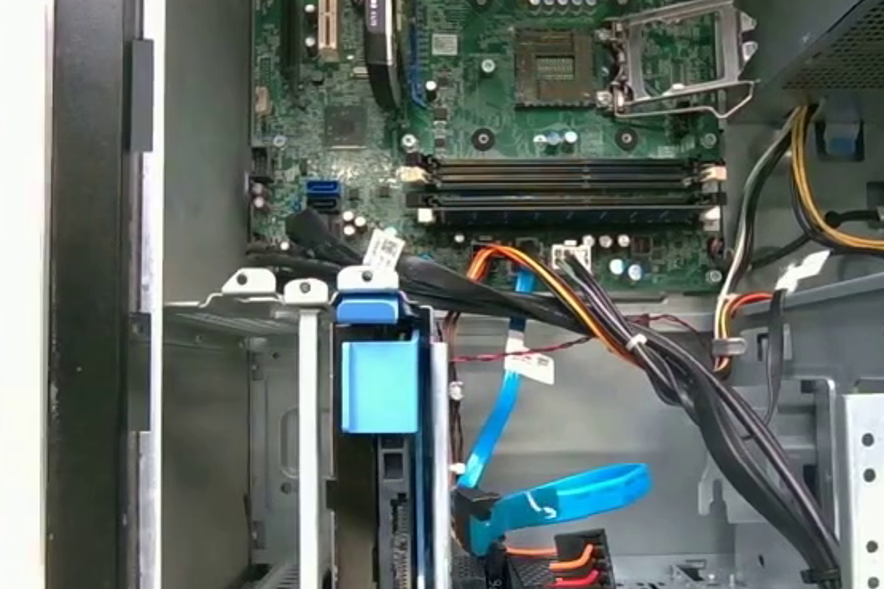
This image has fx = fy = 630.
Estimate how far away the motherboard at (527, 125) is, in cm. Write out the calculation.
Real size ≈ 24.2 cm
Opposite edges: (254, 125), (719, 125)
Size in pixels = 719 − 254 = 465 px
Depth = focal length × real size / size in pixels = 630 × 24.2 / 465 = 32.8 cm
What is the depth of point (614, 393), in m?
0.341
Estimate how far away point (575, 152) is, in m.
0.328
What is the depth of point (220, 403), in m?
0.288
